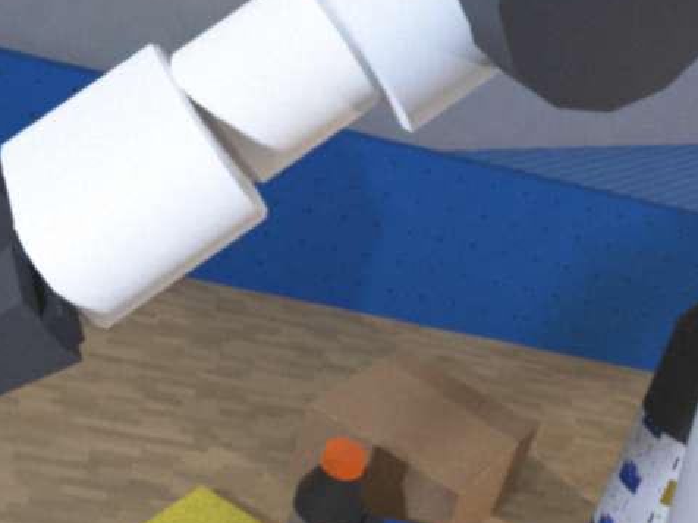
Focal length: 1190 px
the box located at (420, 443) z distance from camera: 0.964 m
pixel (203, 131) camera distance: 0.324 m
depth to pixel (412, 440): 0.965 m
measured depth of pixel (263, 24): 0.340 m
